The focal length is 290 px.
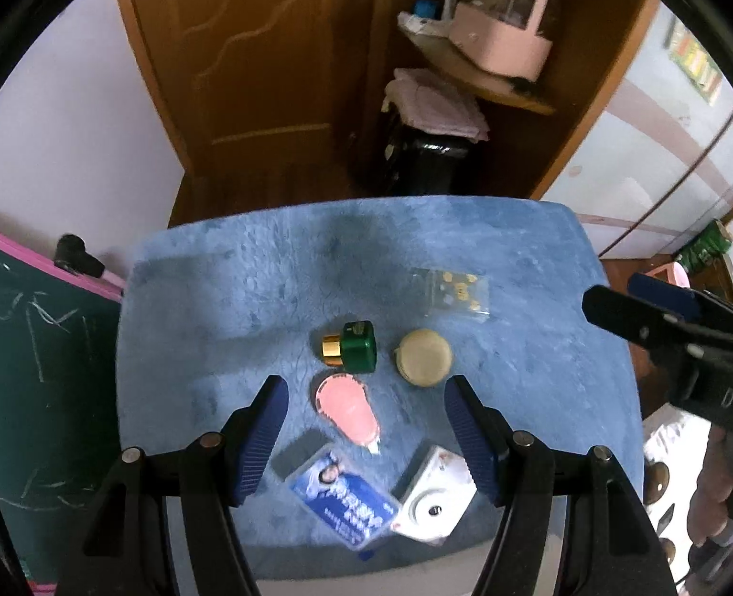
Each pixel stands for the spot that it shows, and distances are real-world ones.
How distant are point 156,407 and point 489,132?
104.4 centimetres

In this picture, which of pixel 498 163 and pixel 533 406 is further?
pixel 498 163

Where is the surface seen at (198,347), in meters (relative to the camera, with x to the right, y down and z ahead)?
(-0.172, 0.050, 0.262)

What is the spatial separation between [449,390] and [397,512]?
162 mm

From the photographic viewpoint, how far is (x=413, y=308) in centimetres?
29.6

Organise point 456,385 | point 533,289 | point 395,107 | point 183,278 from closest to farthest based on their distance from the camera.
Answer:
point 456,385 < point 183,278 < point 533,289 < point 395,107

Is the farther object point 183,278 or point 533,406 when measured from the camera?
point 183,278

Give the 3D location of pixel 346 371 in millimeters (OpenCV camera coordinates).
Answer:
(-17, 65, 251)

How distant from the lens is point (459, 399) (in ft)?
0.320

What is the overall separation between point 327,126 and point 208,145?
1.763 ft

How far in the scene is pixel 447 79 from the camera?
0.476 meters

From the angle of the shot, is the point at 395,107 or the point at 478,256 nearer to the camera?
the point at 478,256

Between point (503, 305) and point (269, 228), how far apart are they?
281 millimetres

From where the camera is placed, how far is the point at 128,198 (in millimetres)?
713

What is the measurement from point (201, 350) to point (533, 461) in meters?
0.292

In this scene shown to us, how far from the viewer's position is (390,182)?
3.459 feet

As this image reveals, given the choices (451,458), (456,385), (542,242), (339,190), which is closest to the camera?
(456,385)

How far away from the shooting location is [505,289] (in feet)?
1.025

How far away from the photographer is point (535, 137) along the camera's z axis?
0.587 metres

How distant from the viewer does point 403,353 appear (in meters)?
0.264

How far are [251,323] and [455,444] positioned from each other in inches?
9.12

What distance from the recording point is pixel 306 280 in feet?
0.981

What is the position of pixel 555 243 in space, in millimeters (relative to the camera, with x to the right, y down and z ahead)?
(265, -77, 346)
